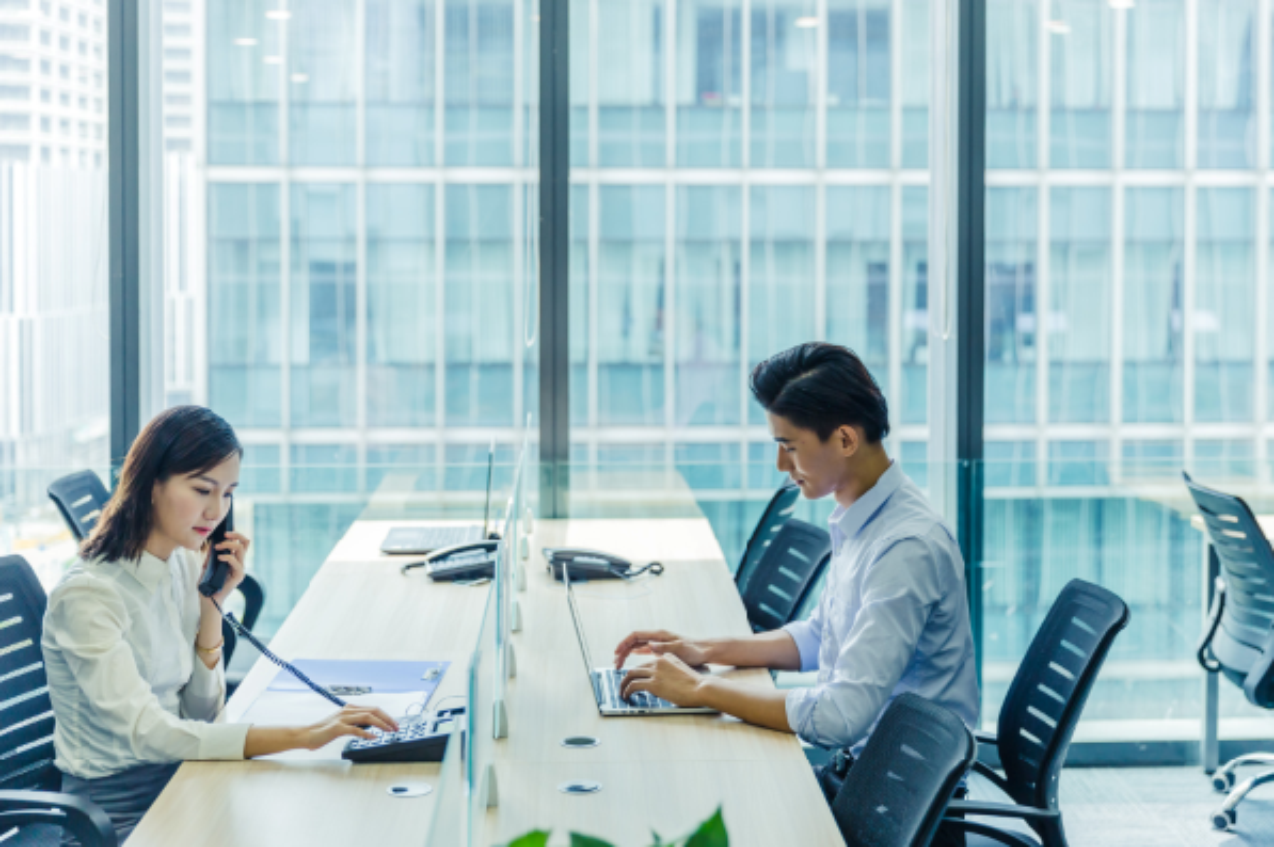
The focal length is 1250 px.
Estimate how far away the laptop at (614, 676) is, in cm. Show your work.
Edge pixels: (563, 569), (714, 714)
Physical span parallel to the image plane ≈ 36.6 cm
Span in the image = √((714 − 563)² + (714 − 569)²) = 209 px
Distance = focal length × physical span ÷ span in the image = 1250 × 36.6 ÷ 209 = 218.9 cm
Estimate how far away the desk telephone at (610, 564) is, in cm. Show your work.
Edge pixels: (547, 563), (664, 568)
Physical span parallel to the image plane ≈ 30.4 cm
Span in the image = √((664 − 547)² + (568 − 563)²) = 117 px
Distance = focal length × physical span ÷ span in the image = 1250 × 30.4 ÷ 117 = 324.8 cm
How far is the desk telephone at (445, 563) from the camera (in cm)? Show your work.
Edge pixels: (402, 567), (496, 559)
Physical span parallel to the image plane ≈ 24.5 cm
Span in the image = √((496 − 402)² + (567 − 559)²) = 94 px
Distance = focal length × physical span ÷ span in the image = 1250 × 24.5 ÷ 94 = 325.8 cm
